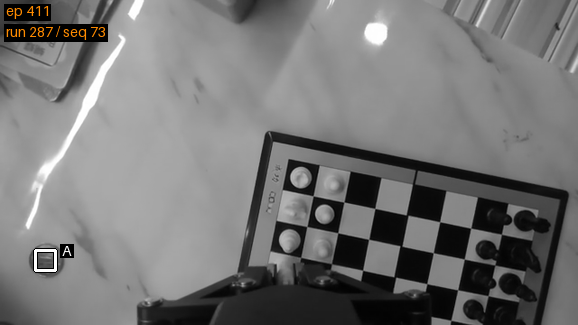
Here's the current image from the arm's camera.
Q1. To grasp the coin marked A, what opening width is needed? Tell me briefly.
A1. 0.026 m or so.

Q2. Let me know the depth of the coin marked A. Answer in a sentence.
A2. It's roughly 0.304 m from the lens.

